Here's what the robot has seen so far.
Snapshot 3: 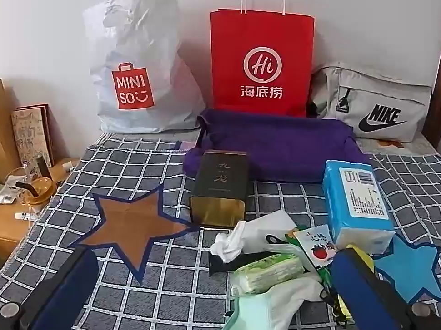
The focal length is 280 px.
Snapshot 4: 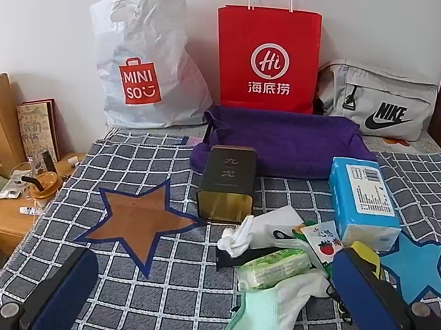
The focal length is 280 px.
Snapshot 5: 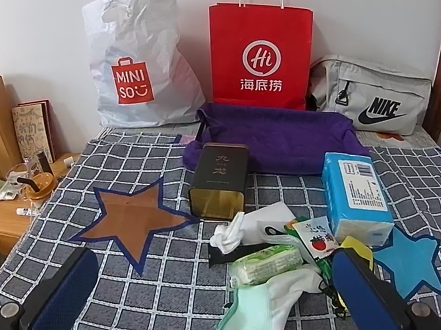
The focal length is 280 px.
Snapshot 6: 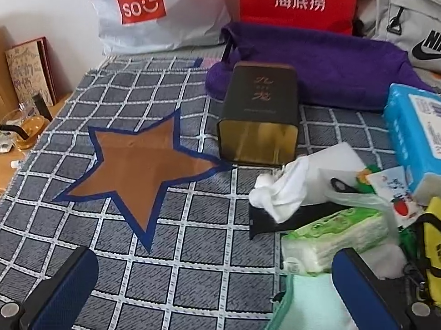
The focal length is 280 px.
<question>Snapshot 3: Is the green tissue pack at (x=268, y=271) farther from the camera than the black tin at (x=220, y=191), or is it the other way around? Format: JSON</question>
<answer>{"result": "black tin"}</answer>
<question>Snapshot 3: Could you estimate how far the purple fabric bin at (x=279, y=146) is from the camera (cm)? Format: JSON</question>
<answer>{"result_cm": 59.6}</answer>
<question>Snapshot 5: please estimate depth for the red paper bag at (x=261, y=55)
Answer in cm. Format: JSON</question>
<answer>{"result_cm": 58.1}</answer>
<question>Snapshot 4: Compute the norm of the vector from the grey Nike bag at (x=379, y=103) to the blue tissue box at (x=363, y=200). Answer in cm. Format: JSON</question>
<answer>{"result_cm": 35.4}</answer>
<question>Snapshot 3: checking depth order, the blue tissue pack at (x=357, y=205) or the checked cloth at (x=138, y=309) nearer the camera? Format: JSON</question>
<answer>{"result": "checked cloth"}</answer>
